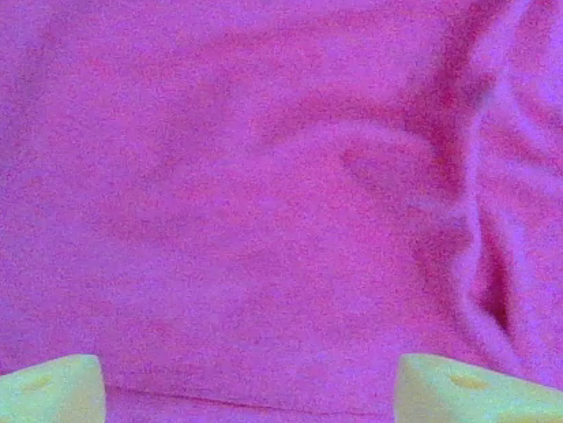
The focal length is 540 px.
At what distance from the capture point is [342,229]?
0.219m

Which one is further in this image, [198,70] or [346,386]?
[346,386]

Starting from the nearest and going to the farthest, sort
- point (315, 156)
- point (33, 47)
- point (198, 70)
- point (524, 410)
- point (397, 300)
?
point (524, 410)
point (33, 47)
point (198, 70)
point (315, 156)
point (397, 300)

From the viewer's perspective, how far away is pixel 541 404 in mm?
75

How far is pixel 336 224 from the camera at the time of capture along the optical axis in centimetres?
21.8

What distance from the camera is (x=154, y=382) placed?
19.6cm

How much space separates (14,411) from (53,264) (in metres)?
0.116

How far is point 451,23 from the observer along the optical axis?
228 millimetres

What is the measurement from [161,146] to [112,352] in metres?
0.075

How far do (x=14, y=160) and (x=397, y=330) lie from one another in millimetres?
167

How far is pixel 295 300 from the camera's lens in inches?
8.46

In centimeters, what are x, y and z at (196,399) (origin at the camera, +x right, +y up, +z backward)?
(-3.2, -7.1, -20.4)

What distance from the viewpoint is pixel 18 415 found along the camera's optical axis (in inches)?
2.71

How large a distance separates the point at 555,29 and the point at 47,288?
0.804ft

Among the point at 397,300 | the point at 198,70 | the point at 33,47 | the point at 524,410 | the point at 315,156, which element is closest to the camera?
the point at 524,410

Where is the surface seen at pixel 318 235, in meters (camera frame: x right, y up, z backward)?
(0.014, -0.009, -0.215)

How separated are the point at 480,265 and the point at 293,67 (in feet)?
0.411

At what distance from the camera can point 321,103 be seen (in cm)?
20.8

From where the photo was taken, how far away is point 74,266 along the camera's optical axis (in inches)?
7.08

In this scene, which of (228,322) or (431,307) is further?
(431,307)

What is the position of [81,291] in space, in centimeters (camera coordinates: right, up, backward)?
(-6.9, -2.7, -18.2)

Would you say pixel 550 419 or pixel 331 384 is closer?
pixel 550 419

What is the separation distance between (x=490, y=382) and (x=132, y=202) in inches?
5.33
